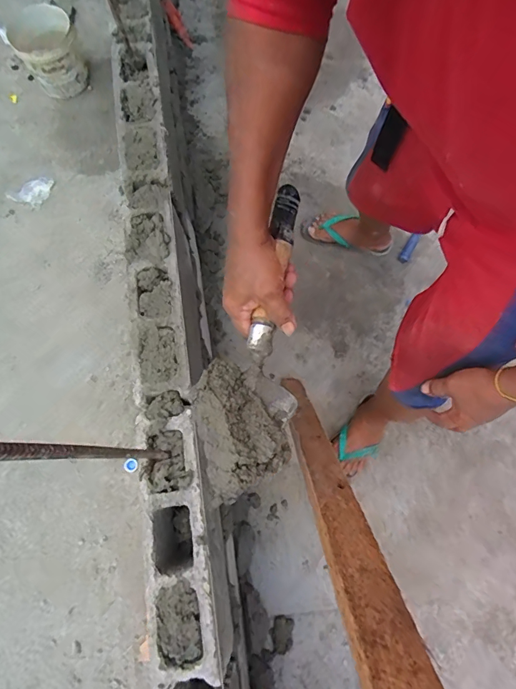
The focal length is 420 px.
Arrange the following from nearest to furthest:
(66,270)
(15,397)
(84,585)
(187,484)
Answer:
(187,484) < (84,585) < (15,397) < (66,270)

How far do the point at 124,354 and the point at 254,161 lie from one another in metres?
0.881

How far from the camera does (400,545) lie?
1047 millimetres

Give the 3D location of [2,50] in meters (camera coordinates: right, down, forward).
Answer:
(-0.899, -1.031, 1.490)

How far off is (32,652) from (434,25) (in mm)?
1345

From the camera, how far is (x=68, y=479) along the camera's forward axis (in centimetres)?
112.7

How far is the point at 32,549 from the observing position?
3.502 feet

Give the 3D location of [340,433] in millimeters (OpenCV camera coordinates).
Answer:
(210, 228, 1083)

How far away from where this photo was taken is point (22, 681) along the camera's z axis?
988mm

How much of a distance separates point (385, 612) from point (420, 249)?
109.7cm

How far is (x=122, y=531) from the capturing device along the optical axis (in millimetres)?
1068

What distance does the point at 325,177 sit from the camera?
1.381 m

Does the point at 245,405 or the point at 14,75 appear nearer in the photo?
the point at 245,405

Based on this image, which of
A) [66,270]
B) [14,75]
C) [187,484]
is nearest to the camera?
[187,484]

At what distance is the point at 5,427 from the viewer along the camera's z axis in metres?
1.142

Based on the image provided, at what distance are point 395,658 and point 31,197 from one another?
4.971 ft

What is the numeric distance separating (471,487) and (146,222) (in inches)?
38.99

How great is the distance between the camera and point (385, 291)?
121.0 cm

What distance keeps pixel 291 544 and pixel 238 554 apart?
13.6 centimetres

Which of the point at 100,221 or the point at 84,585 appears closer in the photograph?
the point at 84,585

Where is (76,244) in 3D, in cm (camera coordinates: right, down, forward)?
(-56.3, -30.9, 131.6)

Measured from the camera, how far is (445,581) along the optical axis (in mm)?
1021

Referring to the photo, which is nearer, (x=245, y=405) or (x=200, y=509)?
(x=245, y=405)
